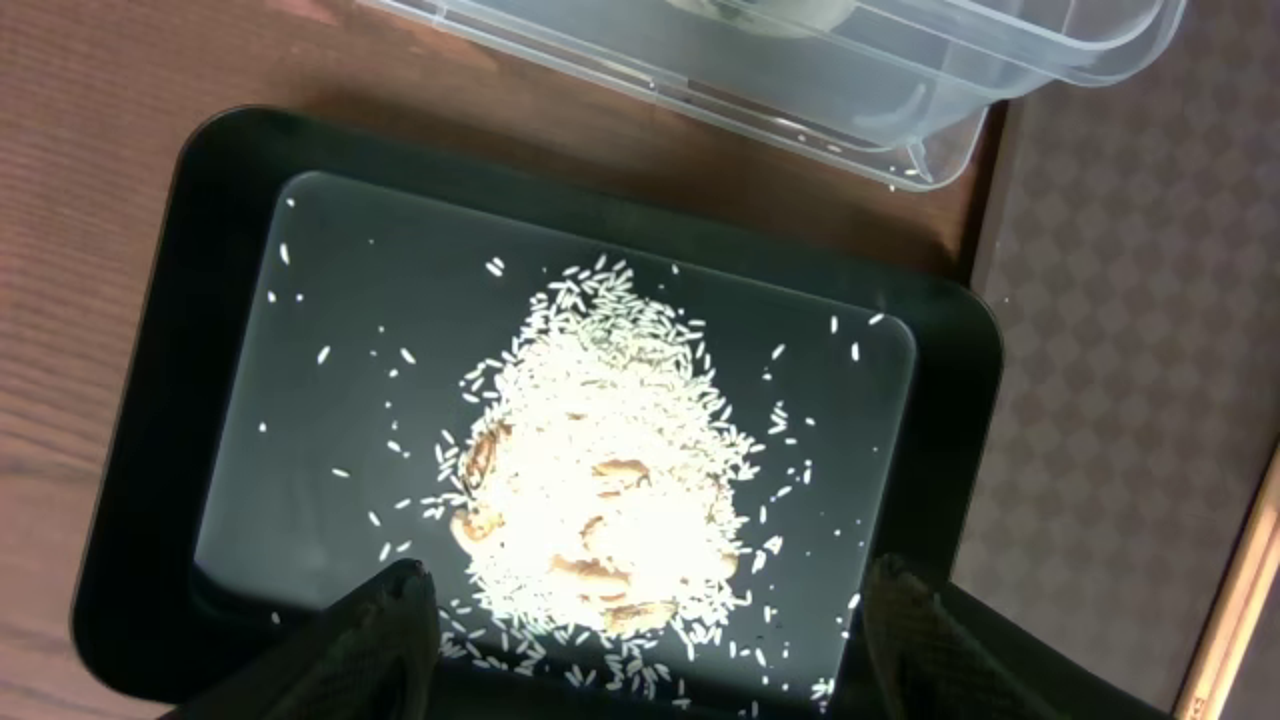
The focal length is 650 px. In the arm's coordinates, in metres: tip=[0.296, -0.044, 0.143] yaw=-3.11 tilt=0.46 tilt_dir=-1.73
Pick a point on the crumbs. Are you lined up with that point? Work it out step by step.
Crumbs: at (599, 481)
Where the gripper would land: (602, 451)
Gap right in the picture ≈ -0.001 m
Gap up in the picture ≈ -0.011 m
Picture right, in the arm's axes = (cos(yaw), sin(yaw)) = (cos(-3.11), sin(-3.11)) = (-1.000, -0.032)
Picture up, in the arm's axes = (-sin(yaw), cos(yaw)) = (0.032, -1.000)
Move = gap right * picture right + gap up * picture up = -0.001 * (-1.000, -0.032) + (-0.011) * (0.032, -1.000) = (0.001, 0.011) m
Goal = tip + move = (0.296, -0.044) + (0.001, 0.011) = (0.297, -0.033) m
Distance to move = sqrt(0.001^2 + 0.011^2) = 0.011 m
Lined up (within 0.02 m)? 0.011 < 0.02, so yes
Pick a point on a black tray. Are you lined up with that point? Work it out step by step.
Black tray: at (181, 401)
Where the gripper would land: (602, 451)
Gap right in the picture ≈ -0.141 m
Gap up in the picture ≈ 0.017 m
Picture right, in the arm's axes = (cos(yaw), sin(yaw)) = (cos(-3.11), sin(-3.11)) = (-1.000, -0.032)
Picture up, in the arm's axes = (-sin(yaw), cos(yaw)) = (0.032, -1.000)
Move = gap right * picture right + gap up * picture up = -0.141 * (-1.000, -0.032) + 0.017 * (0.032, -1.000) = (0.142, -0.012) m
Goal = tip + move = (0.296, -0.044) + (0.142, -0.012) = (0.438, -0.056) m
Distance to move = sqrt(0.142^2 + (-0.012)^2) = 0.143 m
Lined up (within 0.02 m)? 0.143 >= 0.02, so no
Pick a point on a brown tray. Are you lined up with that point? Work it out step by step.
Brown tray: at (1121, 401)
Where the gripper would land: (602, 451)
Gap right in the picture ≈ 0.209 m
Gap up in the picture ≈ 0.019 m
Picture right, in the arm's axes = (cos(yaw), sin(yaw)) = (cos(-3.11), sin(-3.11)) = (-1.000, -0.032)
Picture up, in the arm's axes = (-sin(yaw), cos(yaw)) = (0.032, -1.000)
Move = gap right * picture right + gap up * picture up = 0.209 * (-1.000, -0.032) + 0.019 * (0.032, -1.000) = (-0.208, -0.026) m
Goal = tip + move = (0.296, -0.044) + (-0.208, -0.026) = (0.088, -0.070) m
Distance to move = sqrt((-0.208)^2 + (-0.026)^2) = 0.210 m
Lined up (within 0.02 m)? 0.210 >= 0.02, so no
